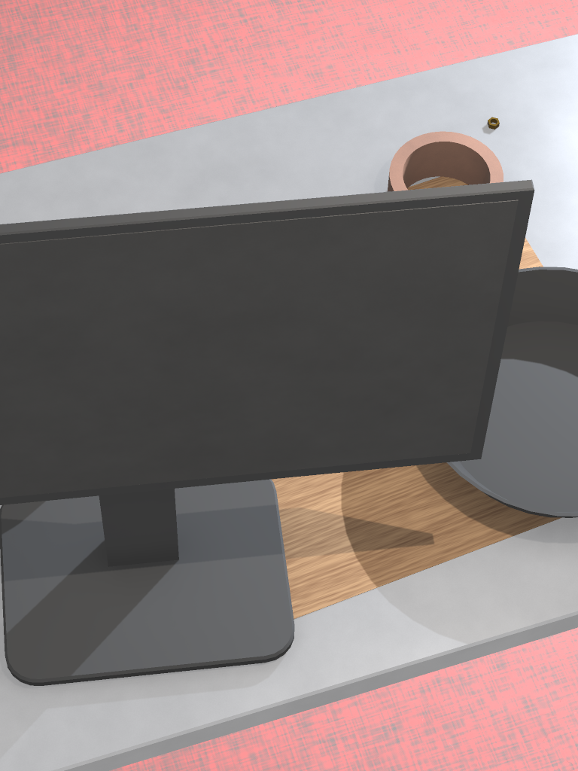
Query: What's the straight distance from the monitor at pixel x=222, y=397 over to the spot at pixel x=141, y=643 (m)?
Result: Approx. 0.26 m.
Query: What's the distance from my viewpoint to the spot at pixel x=567, y=341 (m)?
Result: Approx. 1.61 m.
Query: How much more distant from the viewpoint is the spot at pixel x=494, y=412 than the spot at pixel x=485, y=214 (m)?
Result: Approx. 0.42 m.
Query: How much is the distance from the spot at pixel x=266, y=225 to the spot at pixel x=479, y=174 (m)?
Result: Approx. 0.59 m.
Query: Would the monitor at pixel x=222, y=397 be more than 0.73 m from the camera in this shot? Answer yes or no.
Result: Yes.
Query: How far off is the spot at pixel x=20, y=475 from whoever took this picture (m)?
Result: Approx. 1.33 m.
